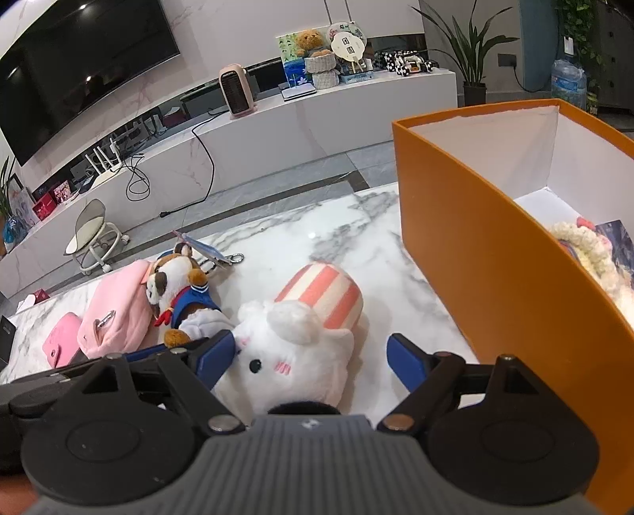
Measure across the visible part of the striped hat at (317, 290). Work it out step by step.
Real size ~ 4.3 cm
Edges: (293, 277), (360, 313)
Size in pixels = sqrt((360 - 293)**2 + (313 - 277)**2) = 76 px
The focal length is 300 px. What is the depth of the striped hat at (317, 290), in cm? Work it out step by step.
Depth = focal length * real size / size in pixels = 300 * 4.3 / 76 = 17.0 cm
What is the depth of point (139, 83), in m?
1.09
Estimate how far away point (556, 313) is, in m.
0.09
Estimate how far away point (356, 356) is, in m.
0.20
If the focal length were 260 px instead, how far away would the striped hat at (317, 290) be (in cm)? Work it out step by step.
Depth = focal length * real size / size in pixels = 260 * 4.3 / 76 = 14.7 cm
